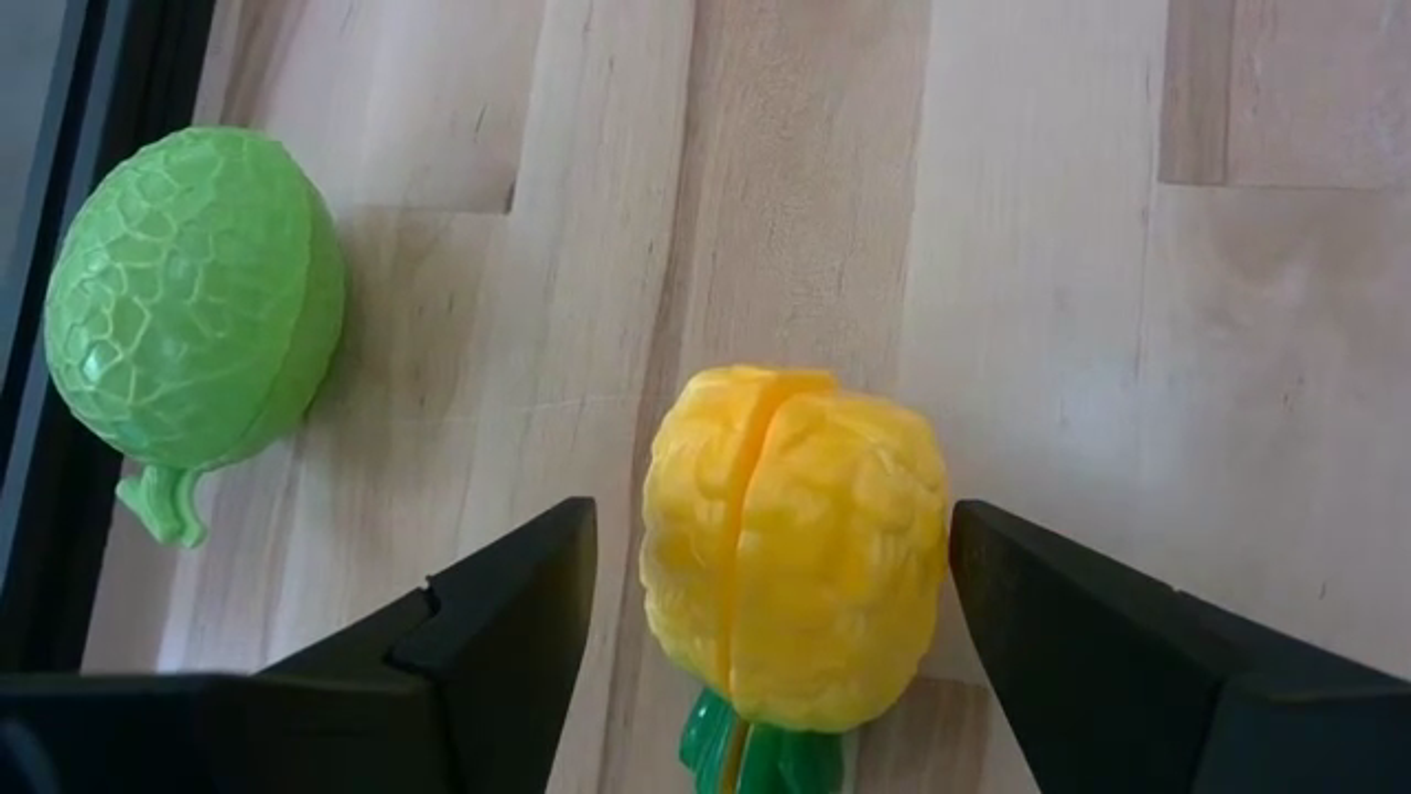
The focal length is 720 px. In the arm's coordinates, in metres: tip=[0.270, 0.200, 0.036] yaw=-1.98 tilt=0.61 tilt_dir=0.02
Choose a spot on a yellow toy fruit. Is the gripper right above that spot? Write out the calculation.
Yellow toy fruit: pixel (794, 548)
Spot straight below the gripper: (777, 527)
Gap right in the image ≈ 0.004 m
Gap up in the image ≈ -0.002 m
Image right, in the arm's axes = (cos(yaw), sin(yaw)) = (cos(-1.98), sin(-1.98)) = (-0.398, -0.917)
Image up, in the arm's axes = (-sin(yaw), cos(yaw)) = (0.917, -0.398)
Move = gap right × image right + gap up × image up = 0.004 × (-0.398, -0.917) + (-0.002) × (0.917, -0.398) = (-0.003, -0.003) m
New position = tip + move = (0.270, 0.200) + (-0.003, -0.003) = (0.267, 0.197) m
Distance to move = √((-0.003)² + (-0.003)²) = 0.004 m
Lined up (within 0.02 m)? 0.004 < 0.02, so yes
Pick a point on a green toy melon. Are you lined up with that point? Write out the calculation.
Green toy melon: pixel (195, 298)
Spot straight below the gripper: (777, 527)
Gap right in the image ≈ -0.101 m
Gap up in the image ≈ 0.040 m
Image right, in the arm's axes = (cos(yaw), sin(yaw)) = (cos(-1.98), sin(-1.98)) = (-0.398, -0.917)
Image up, in the arm's axes = (-sin(yaw), cos(yaw)) = (0.917, -0.398)
Move = gap right × image right + gap up × image up = -0.101 × (-0.398, -0.917) + 0.040 × (0.917, -0.398) = (0.077, 0.077) m
New position = tip + move = (0.270, 0.200) + (0.077, 0.077) = (0.347, 0.277) m
Distance to move = √(0.077² + 0.077²) = 0.109 m
Lined up (within 0.02 m)? 0.109 ≥ 0.02, so no
